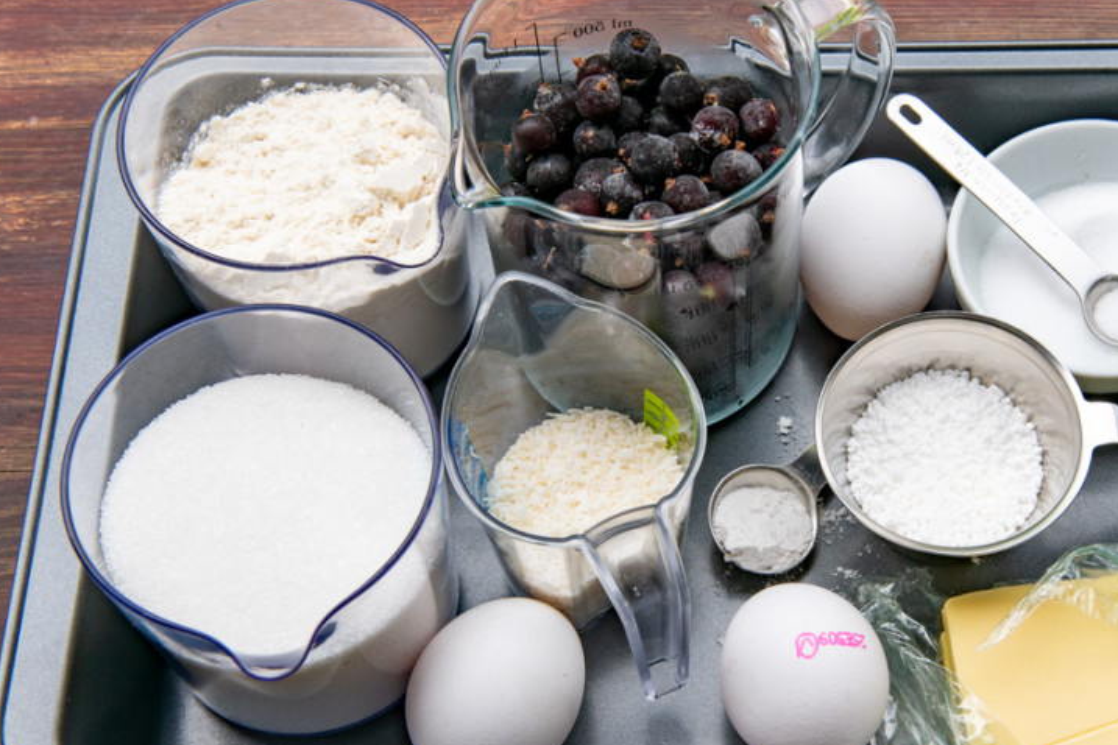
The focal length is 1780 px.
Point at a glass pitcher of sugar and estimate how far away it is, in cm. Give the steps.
Position in the image: (268, 513)
Edge pixels: (180, 324), (362, 722)
Apparent size = √((362 - 180)² + (722 - 324)²) = 438 px
Real size ≈ 10.9 cm
Distance = focal length · real size / apparent size = 1780 · 10.9 / 438 = 44.3 cm
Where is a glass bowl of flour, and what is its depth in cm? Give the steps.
Position in the image: (306, 165)
Edge pixels: (173, 36), (467, 326)
Apparent size = √((467 - 173)² + (326 - 36)²) = 413 px
Real size ≈ 11.4 cm
Distance = focal length · real size / apparent size = 1780 · 11.4 / 413 = 49.1 cm
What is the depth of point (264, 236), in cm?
47.1
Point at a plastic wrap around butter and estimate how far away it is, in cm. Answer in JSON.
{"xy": [1106, 675], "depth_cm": 46.6}
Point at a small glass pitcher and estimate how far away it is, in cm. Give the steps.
Position in the image: (563, 376)
Edge pixels: (513, 273), (663, 694)
Apparent size = √((663 - 513)² + (694 - 273)²) = 447 px
Real size ≈ 11.6 cm
Distance = focal length · real size / apparent size = 1780 · 11.6 / 447 = 46.2 cm
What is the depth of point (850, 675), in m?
0.444
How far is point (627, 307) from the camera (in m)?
0.467
